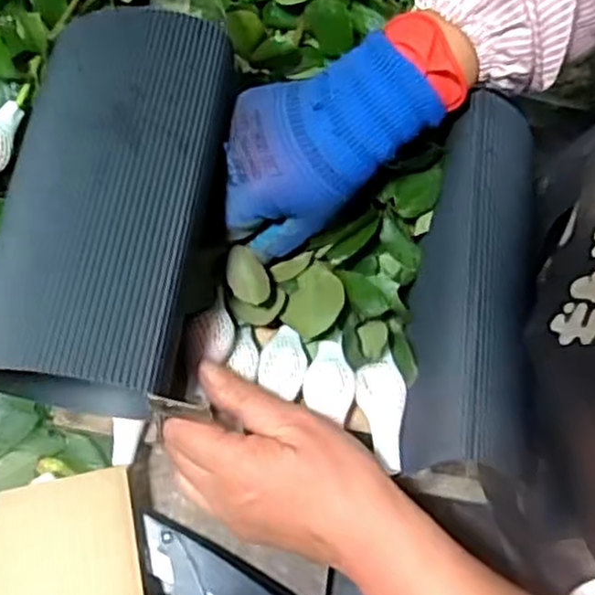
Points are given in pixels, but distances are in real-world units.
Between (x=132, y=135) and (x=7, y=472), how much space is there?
258 mm

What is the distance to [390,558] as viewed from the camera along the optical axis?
384 millimetres

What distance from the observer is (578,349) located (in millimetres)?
326

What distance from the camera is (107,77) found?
0.378 meters

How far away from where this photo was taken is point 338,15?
0.498 m

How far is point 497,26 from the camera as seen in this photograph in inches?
15.69

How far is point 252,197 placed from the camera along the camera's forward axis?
16.32 inches

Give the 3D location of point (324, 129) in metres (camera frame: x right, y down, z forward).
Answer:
(0.014, -0.098, 0.409)

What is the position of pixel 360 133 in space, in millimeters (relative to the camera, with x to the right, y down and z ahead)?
(35, -96, 412)

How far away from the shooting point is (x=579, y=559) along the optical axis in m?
0.418

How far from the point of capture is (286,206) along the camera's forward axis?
419mm

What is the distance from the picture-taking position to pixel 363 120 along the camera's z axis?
0.409m

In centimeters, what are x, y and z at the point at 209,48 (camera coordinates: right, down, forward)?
(-5.0, -14.1, 39.0)
